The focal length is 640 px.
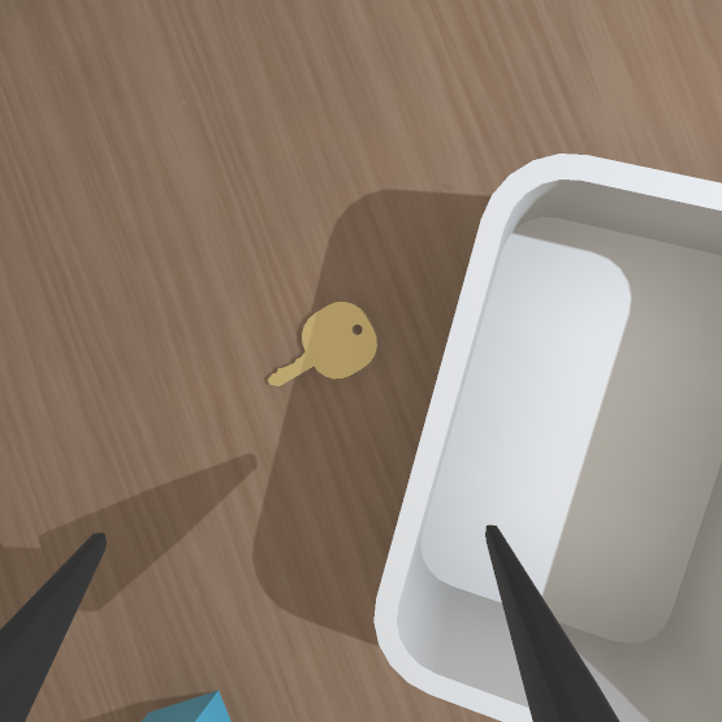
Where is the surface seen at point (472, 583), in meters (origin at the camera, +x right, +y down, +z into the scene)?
(0.041, 0.082, 0.237)

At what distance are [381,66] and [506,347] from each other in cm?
11.2

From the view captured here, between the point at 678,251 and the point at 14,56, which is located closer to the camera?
the point at 678,251

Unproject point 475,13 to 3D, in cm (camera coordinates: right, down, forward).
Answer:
(4.1, -12.3, 22.8)

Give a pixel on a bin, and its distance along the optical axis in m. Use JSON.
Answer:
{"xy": [576, 448], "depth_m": 0.227}

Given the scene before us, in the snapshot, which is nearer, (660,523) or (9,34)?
(660,523)

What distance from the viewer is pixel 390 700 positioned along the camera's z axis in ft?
0.82

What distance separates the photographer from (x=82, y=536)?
273 mm

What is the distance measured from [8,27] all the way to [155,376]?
157mm

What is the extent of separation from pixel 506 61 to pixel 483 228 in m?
0.09

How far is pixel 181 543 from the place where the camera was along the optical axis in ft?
0.87

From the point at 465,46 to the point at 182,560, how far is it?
0.23 meters

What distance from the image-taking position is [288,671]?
25.8cm

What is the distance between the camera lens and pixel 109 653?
27.4cm

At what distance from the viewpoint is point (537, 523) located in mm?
231

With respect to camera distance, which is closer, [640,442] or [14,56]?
[640,442]

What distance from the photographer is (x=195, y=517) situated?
0.859 feet

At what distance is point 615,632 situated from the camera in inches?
8.98

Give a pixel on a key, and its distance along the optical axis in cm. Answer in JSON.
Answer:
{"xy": [333, 344], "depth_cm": 24.2}
